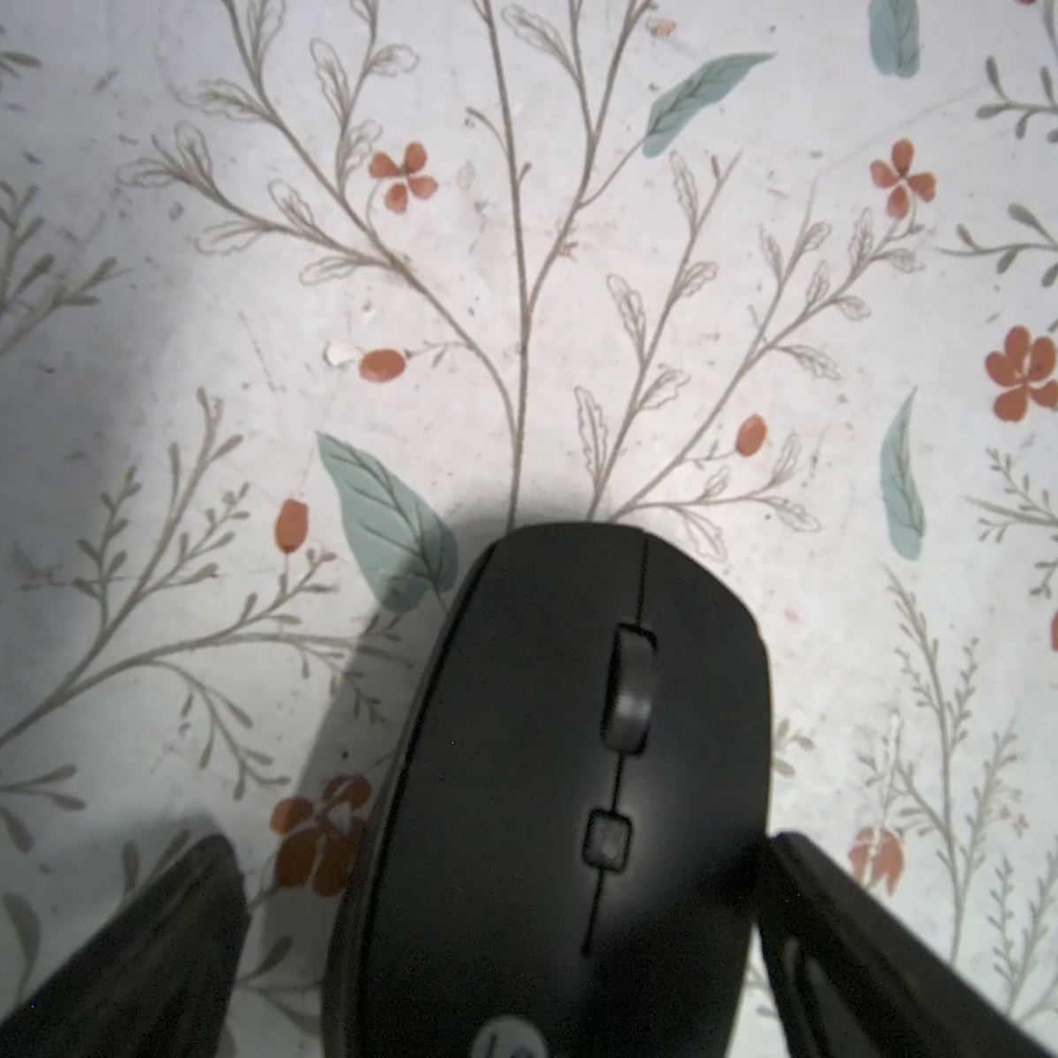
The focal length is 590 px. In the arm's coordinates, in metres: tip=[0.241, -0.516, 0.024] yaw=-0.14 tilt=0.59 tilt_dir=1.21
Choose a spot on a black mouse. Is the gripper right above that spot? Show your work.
Black mouse: at (565, 732)
Spot straight below the gripper: (493, 863)
Gap right in the picture ≈ 0.008 m
Gap up in the picture ≈ 0.022 m
Picture right, in the arm's axes = (cos(yaw), sin(yaw)) = (cos(-0.14), sin(-0.14)) = (0.990, -0.140)
Picture up, in the arm's axes = (-sin(yaw), cos(yaw)) = (0.140, 0.990)
Move = gap right · picture right + gap up · picture up = 0.008 · (0.990, -0.140) + 0.022 · (0.140, 0.990) = (0.011, 0.021) m
Target = tip + move = (0.241, -0.516) + (0.011, 0.021) = (0.252, -0.495) m
Length of the move = √(0.011² + 0.021²) = 0.024 m
Lined up (within 0.02 m)? 0.024 ≥ 0.02, so no
